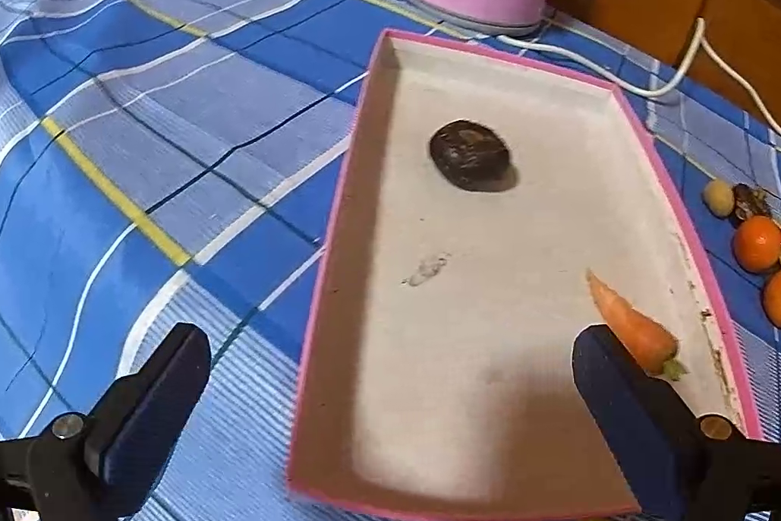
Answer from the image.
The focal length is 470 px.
> If the image is revealed gradually from the bottom up, which of the dark round fruit at x=467, y=152 or the orange fruit at x=758, y=238 appears last?
the dark round fruit
> If the image were rotated 90 degrees counterclockwise, would the dark round fruit at x=467, y=152 be above or below the yellow-green round fruit at x=716, y=196?
below
> A puck slides from the yellow-green round fruit at x=716, y=196 horizontally toward the right border of the image. Will it go over the image's central vertical line?
no
> Cropping slivers off the image's upper edge, which object is lost sooner, the dark round fruit at x=467, y=152 or the orange fruit at x=758, y=238?
the dark round fruit
